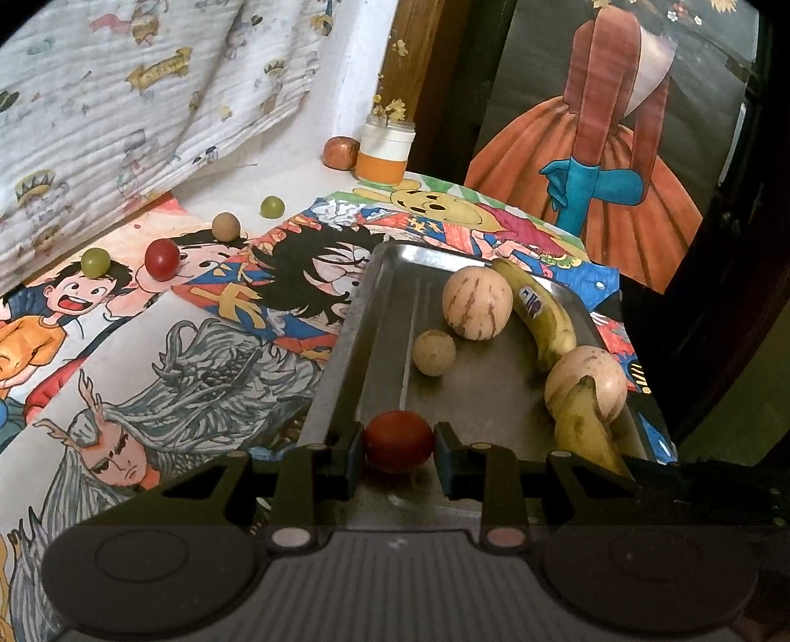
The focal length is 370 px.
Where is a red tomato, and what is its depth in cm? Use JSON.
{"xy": [398, 442], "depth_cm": 14.4}
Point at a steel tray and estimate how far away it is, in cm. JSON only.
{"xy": [355, 316], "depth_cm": 23.7}
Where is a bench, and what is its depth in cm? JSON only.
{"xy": [306, 163], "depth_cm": 56.2}
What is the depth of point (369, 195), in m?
0.497
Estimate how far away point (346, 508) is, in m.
0.144
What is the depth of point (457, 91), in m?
0.686
